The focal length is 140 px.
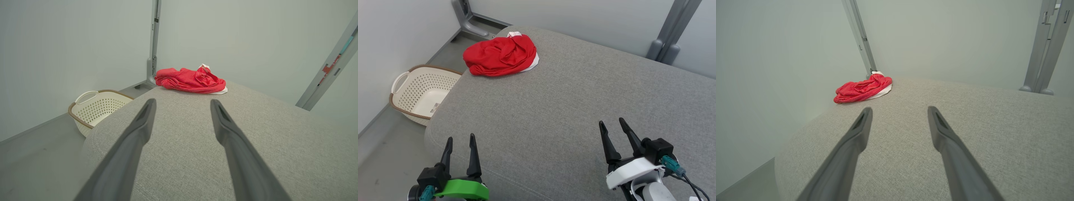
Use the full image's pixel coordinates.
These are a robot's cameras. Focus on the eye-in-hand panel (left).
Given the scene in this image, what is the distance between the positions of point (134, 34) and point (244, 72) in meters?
0.679

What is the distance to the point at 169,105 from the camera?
34.7 cm

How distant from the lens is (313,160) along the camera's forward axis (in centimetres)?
25.4

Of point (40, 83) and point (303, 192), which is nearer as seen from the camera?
point (303, 192)

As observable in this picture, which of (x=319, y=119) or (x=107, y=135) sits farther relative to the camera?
(x=319, y=119)

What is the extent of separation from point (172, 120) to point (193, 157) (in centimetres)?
9.1

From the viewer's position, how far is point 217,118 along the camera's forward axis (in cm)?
8.8

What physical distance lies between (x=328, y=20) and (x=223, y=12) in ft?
1.505

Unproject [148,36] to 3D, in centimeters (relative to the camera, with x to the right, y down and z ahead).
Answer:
(-19.8, -39.1, 88.8)

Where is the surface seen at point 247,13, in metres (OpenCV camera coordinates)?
(0.351, -0.418, 0.675)

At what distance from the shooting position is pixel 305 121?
369mm

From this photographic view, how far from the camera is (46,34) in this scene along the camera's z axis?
1.483ft

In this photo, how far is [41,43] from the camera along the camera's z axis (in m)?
0.452

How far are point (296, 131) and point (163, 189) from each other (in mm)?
337

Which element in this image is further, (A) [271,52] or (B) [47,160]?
(A) [271,52]

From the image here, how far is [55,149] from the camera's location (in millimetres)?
566

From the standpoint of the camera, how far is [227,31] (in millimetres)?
754
